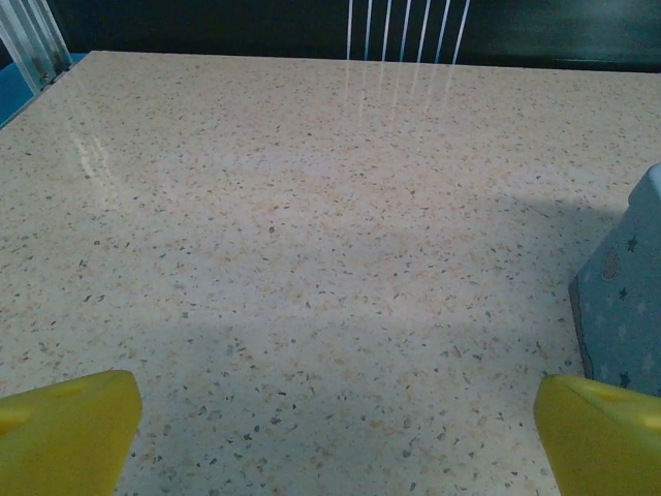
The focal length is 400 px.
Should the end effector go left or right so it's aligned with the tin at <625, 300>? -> Right
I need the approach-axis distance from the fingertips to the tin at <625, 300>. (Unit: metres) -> 0.066m
